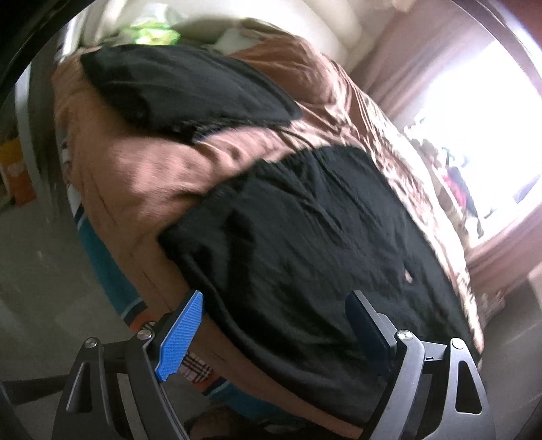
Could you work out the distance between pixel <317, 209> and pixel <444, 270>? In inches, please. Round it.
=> About 23 inches
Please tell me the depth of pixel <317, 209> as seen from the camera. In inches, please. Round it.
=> About 9 inches
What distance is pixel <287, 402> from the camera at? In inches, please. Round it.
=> About 4 inches
